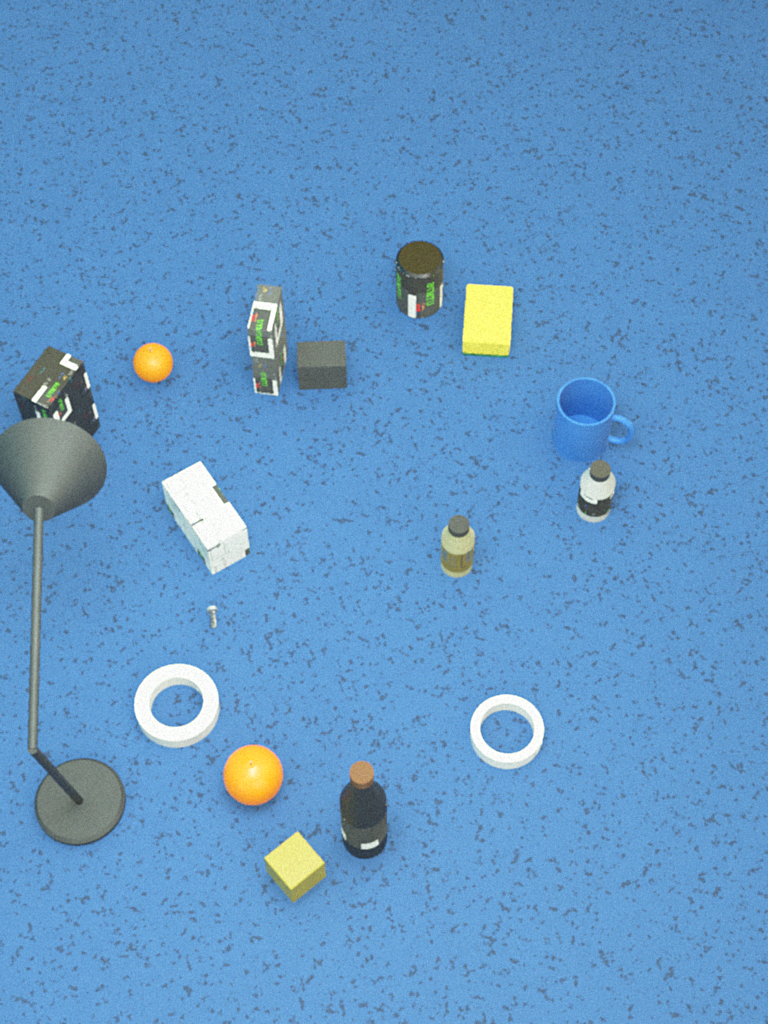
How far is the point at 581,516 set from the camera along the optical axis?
2562mm

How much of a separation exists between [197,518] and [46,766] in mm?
506

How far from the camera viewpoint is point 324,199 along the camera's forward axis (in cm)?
287.8

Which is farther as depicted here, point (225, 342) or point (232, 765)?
point (225, 342)

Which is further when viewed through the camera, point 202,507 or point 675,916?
point 202,507

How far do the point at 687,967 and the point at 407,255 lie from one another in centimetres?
113.6

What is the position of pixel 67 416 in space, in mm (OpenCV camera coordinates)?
(-463, -140, 2534)

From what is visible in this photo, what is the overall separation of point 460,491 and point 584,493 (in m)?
0.194

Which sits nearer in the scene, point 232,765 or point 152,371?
point 232,765

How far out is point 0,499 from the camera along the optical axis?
101.89 inches

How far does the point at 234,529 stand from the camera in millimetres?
2467

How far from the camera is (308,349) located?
264.8cm

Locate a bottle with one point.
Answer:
(596, 492)

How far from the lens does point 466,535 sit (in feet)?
7.994

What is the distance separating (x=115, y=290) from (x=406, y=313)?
471 millimetres

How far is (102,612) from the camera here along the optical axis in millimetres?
2491

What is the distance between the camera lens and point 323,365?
2.632 m

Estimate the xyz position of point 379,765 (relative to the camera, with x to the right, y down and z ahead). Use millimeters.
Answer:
(-6, 346, 2368)
